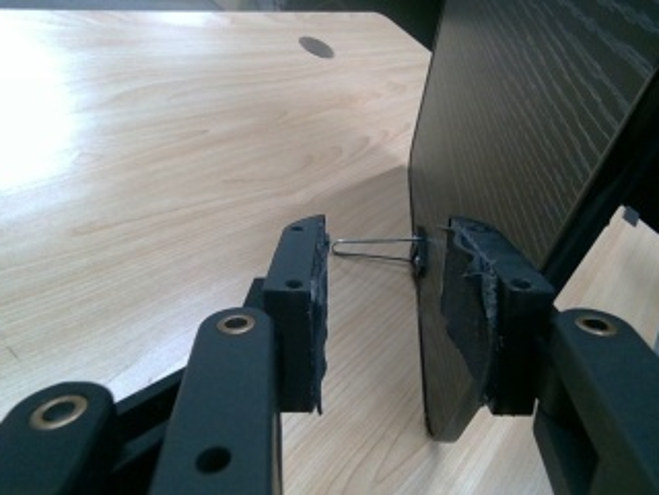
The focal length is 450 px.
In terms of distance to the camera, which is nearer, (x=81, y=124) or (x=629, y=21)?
(x=629, y=21)

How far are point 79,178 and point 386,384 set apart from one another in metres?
0.245

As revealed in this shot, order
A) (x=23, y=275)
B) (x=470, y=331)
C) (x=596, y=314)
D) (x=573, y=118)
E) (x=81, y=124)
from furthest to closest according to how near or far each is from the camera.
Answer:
(x=81, y=124), (x=23, y=275), (x=573, y=118), (x=470, y=331), (x=596, y=314)

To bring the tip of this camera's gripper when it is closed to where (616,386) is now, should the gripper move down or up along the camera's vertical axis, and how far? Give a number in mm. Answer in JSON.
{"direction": "down", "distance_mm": 16}

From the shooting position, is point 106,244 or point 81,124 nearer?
point 106,244

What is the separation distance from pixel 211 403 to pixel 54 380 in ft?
0.681

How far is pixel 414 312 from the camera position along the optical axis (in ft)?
1.113

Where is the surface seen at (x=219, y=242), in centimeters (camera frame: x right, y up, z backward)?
(-7.6, 0.4, -31.3)

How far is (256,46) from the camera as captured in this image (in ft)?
1.691

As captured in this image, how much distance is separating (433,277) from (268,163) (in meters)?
0.174

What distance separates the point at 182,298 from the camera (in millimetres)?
275

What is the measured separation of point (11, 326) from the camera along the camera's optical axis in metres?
0.228

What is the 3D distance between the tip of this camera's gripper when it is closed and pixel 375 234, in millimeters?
272

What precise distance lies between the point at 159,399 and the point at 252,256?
24.9 centimetres

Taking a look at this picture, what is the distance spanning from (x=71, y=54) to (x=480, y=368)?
428 mm

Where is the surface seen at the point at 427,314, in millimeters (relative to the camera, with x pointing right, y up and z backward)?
(69, -47, -315)

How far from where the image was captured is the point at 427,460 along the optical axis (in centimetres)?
26.5

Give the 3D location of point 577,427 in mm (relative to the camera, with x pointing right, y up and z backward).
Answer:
(39, -28, -69)

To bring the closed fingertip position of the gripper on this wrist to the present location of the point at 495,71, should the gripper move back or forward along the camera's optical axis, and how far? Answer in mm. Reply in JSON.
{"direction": "forward", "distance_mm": 108}

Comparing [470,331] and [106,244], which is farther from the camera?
[106,244]

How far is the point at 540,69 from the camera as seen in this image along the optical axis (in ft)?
0.540

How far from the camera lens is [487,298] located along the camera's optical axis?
0.279ft

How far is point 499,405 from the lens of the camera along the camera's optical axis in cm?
8.3

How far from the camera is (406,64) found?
651 mm

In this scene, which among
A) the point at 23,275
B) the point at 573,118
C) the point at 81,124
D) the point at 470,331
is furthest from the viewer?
the point at 81,124

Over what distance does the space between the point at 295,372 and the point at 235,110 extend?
37.8 centimetres

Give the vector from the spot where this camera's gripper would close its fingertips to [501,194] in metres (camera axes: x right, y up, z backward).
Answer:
(0.060, 0.024, -0.077)
